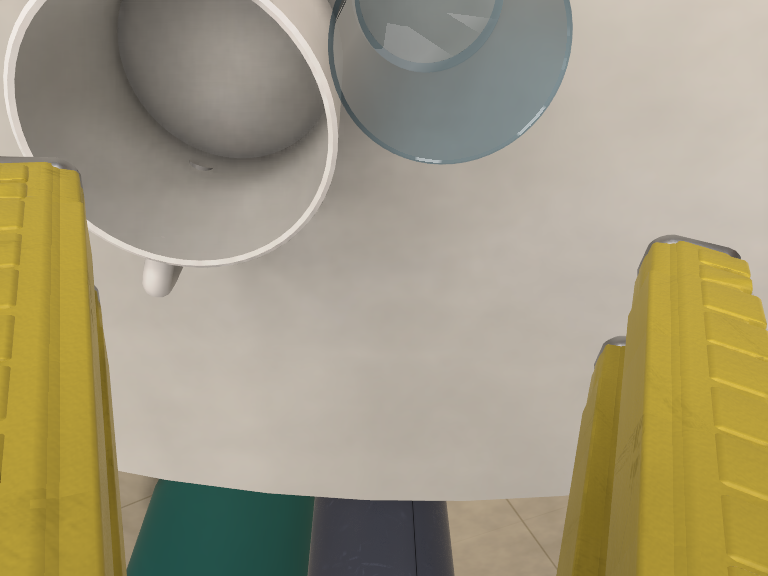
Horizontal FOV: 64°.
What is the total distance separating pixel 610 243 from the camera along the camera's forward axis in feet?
1.056

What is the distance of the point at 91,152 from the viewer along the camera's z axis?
226mm

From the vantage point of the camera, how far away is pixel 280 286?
13.19 inches

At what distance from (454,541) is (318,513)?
1.262m

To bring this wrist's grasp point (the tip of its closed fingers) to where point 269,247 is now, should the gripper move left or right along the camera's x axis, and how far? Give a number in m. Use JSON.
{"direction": "left", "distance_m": 0.036}

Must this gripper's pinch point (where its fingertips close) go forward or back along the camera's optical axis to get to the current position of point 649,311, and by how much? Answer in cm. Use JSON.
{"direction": "back", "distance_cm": 3.4}

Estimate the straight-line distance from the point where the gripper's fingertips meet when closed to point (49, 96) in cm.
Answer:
13.5

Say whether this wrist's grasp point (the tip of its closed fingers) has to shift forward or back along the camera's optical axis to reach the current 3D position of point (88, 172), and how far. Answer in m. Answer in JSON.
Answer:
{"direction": "forward", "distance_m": 0.073}

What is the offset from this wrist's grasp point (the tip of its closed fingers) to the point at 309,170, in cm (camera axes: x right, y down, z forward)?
(-2.4, -4.2, 8.9)

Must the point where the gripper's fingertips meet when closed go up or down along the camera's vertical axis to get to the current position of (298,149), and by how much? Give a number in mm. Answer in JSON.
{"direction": "up", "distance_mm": 58}

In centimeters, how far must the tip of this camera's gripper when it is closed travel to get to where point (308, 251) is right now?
18.0

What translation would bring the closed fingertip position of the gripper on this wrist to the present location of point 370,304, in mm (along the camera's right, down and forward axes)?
(-3, 12, 196)

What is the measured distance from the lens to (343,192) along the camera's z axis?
11.92 inches

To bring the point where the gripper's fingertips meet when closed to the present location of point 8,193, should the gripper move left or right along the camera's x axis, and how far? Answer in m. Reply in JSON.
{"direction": "left", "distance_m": 0.063}

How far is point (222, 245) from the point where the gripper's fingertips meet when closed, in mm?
96

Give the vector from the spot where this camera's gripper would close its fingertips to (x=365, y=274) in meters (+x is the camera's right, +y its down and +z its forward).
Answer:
(-0.006, -0.005, 0.184)

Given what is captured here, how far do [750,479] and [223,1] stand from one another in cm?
24.4

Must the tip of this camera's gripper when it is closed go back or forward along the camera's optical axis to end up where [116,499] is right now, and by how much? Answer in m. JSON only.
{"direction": "back", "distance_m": 0.046}

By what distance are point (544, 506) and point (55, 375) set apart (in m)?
1.779

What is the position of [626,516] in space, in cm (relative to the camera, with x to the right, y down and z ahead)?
(3.2, 3.0, 8.1)
